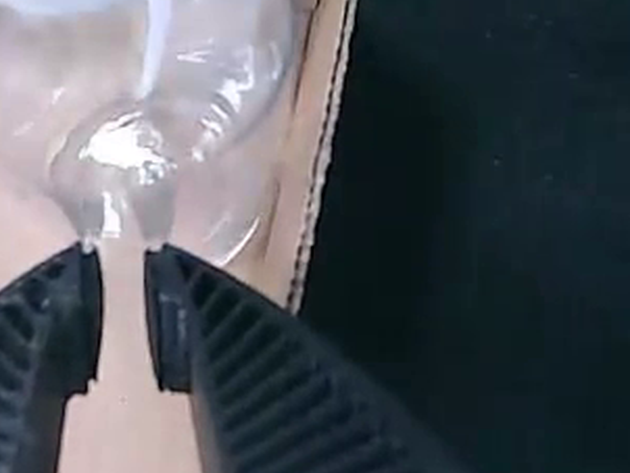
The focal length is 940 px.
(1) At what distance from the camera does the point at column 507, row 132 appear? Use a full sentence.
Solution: The camera is separated from the point at column 507, row 132 by 7.3 inches.
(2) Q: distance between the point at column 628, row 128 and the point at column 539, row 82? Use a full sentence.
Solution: The straight-line distance between the point at column 628, row 128 and the point at column 539, row 82 is 0.7 inches.
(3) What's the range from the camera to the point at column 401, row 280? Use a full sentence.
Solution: The estimated depth of the point at column 401, row 280 from the camera is 7.1 inches.
